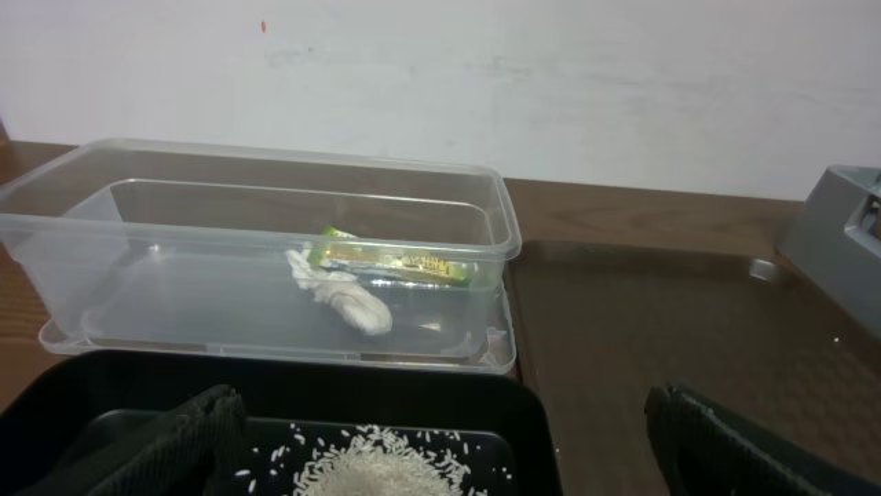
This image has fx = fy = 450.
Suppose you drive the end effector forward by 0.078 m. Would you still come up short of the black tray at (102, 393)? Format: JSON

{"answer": true}

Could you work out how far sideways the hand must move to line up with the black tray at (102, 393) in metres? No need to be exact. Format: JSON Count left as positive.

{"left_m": 0.20}

